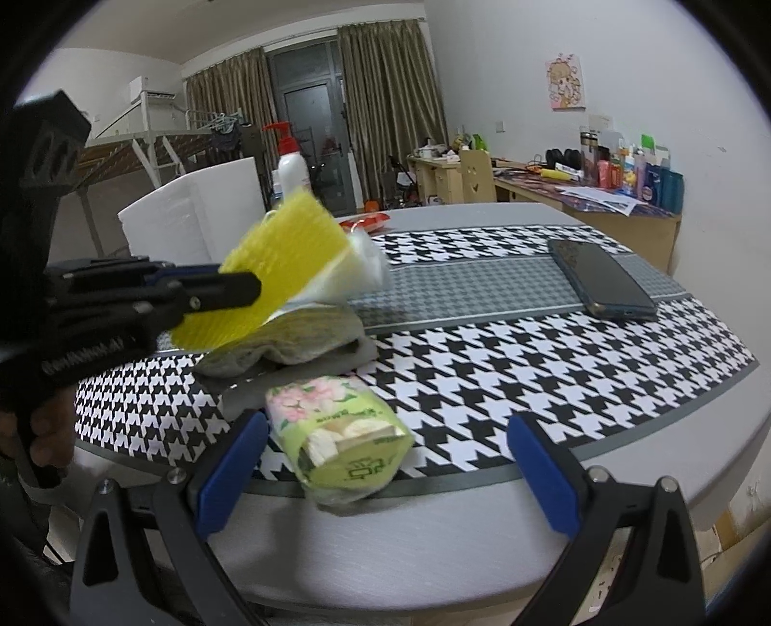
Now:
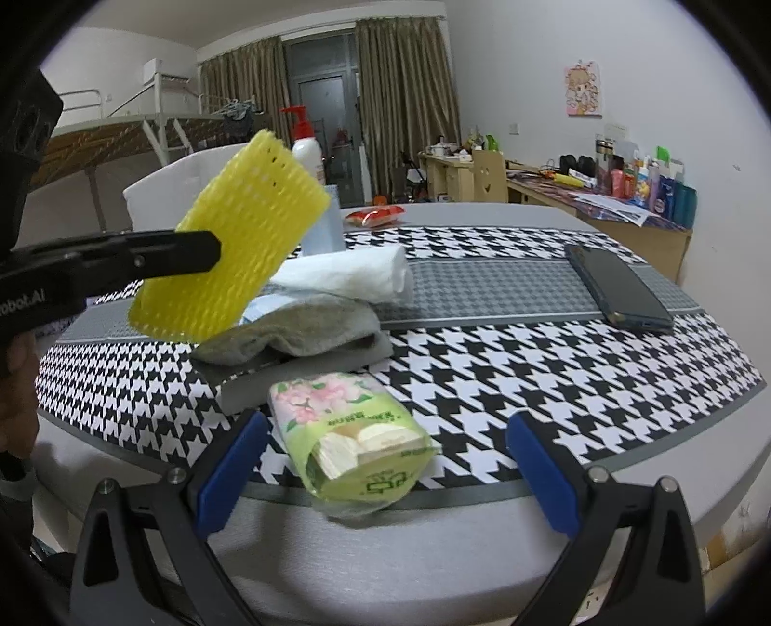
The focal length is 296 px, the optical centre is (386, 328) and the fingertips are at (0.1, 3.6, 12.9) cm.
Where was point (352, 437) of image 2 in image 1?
[338, 432]
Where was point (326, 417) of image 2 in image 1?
[315, 415]
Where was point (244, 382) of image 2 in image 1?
[243, 389]
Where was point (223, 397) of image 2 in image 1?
[224, 405]
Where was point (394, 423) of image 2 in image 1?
[376, 418]
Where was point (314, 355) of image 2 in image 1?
[304, 362]
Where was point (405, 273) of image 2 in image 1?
[388, 280]
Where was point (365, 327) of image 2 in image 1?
[350, 333]
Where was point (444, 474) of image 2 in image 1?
[426, 464]
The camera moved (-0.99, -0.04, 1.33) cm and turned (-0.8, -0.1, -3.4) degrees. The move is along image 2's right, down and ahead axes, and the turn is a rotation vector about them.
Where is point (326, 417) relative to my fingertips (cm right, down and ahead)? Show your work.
Match in image 1: (315, 415)
Lens distortion: too large to triangulate
Depth by eye ≈ 11.5 cm
Right of the camera ≈ -2.4 cm
Down from the camera ≈ 3.6 cm
Offset = (right, down, depth) - fingertips = (-2.4, 3.6, 11.5) - (0.1, 3.6, 12.9) = (-2.5, 0.0, -1.4) cm
Between the fingers? maybe
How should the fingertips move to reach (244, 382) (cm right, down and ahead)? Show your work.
Match in image 1: (243, 389)
Lens distortion: too large to triangulate
Depth by eye ≈ 15.4 cm
Right of the camera ≈ -8.1 cm
Down from the camera ≈ 3.1 cm
Offset = (right, down, depth) - fingertips = (-8.1, 3.1, 15.4) - (0.1, 3.6, 12.9) = (-8.2, -0.5, 2.5) cm
Between the fingers? no
